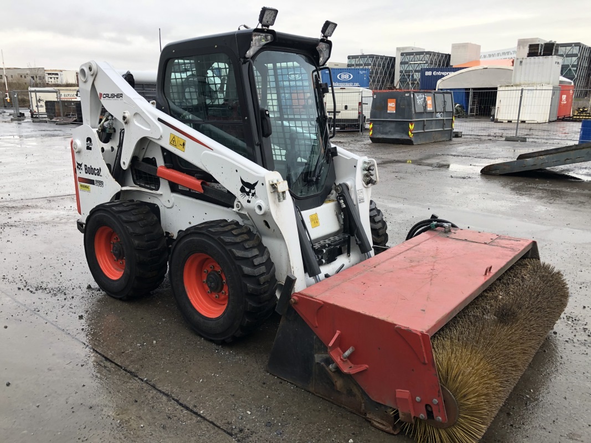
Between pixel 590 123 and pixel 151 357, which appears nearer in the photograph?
pixel 151 357

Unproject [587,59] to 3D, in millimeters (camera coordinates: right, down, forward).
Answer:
(27860, -15463, 45188)

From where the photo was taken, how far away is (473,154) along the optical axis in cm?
1473

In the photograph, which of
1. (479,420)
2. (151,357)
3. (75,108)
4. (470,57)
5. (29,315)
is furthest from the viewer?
(470,57)

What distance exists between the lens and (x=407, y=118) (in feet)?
54.6

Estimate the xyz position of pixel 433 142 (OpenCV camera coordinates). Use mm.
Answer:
(5242, -2988, 17922)

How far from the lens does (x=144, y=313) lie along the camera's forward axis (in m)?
4.26

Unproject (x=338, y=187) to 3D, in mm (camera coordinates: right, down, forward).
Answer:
(388, -306, 4250)

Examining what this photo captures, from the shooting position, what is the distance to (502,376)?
2.80m

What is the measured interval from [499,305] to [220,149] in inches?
88.9

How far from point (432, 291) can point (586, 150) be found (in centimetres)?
841

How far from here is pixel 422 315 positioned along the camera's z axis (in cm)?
264

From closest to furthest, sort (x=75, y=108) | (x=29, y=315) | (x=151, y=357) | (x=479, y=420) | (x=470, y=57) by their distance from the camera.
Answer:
(x=479, y=420)
(x=151, y=357)
(x=29, y=315)
(x=75, y=108)
(x=470, y=57)

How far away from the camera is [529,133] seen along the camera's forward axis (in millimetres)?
21328

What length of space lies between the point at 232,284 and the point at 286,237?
503 millimetres

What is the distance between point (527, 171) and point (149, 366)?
10.2 m

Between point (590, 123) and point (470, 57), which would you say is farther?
point (470, 57)

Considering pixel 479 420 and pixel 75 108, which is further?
pixel 75 108

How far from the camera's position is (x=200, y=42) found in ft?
12.4

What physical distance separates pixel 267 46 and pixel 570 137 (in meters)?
19.7

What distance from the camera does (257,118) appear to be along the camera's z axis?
3621mm

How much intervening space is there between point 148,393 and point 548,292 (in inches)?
118

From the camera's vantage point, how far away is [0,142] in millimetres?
17641
